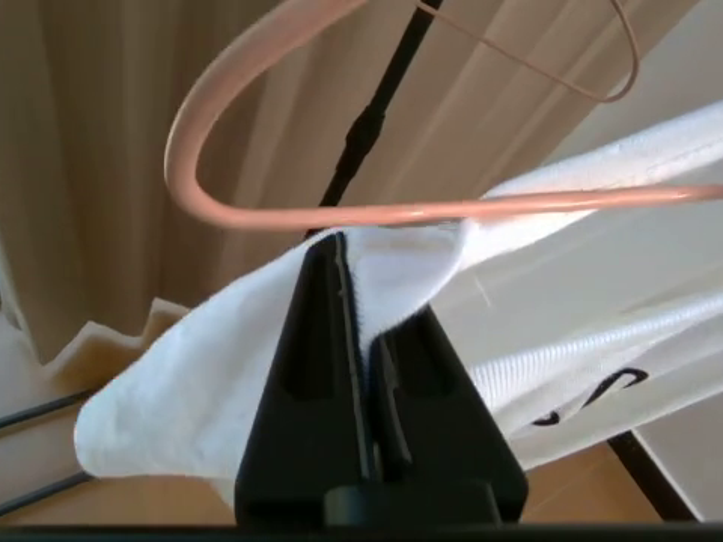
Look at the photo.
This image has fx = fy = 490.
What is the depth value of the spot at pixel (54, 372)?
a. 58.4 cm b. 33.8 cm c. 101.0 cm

c

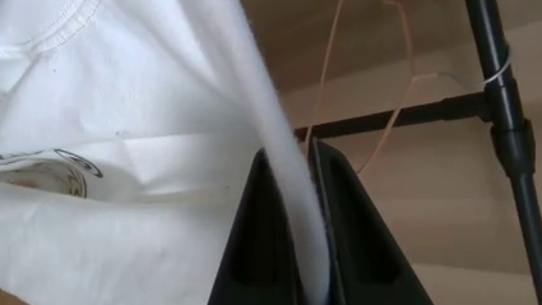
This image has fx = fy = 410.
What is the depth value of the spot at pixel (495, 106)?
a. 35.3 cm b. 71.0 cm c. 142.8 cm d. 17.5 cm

a

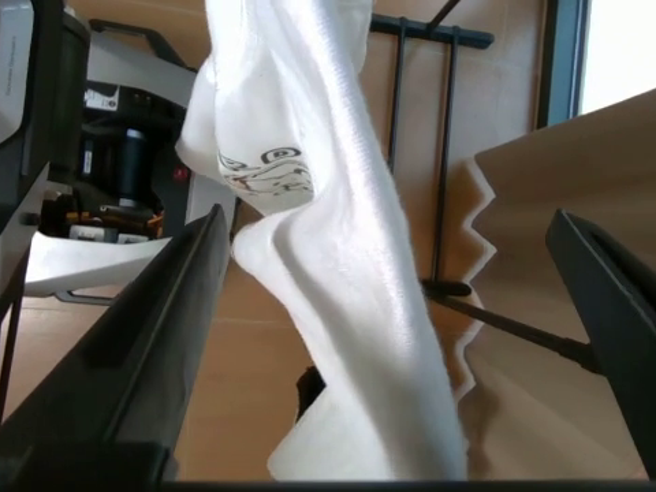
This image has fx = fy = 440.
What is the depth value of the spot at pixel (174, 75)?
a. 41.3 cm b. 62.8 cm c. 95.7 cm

c

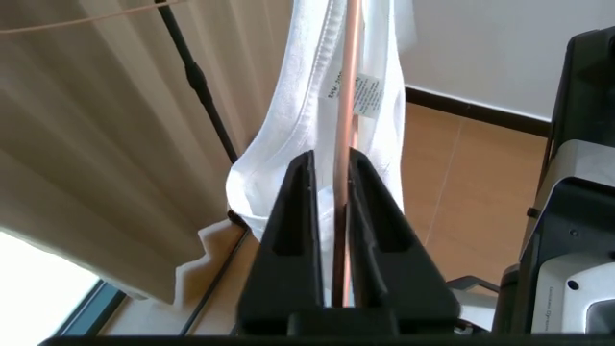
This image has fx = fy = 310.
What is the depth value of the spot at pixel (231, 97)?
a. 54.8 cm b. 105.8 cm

b

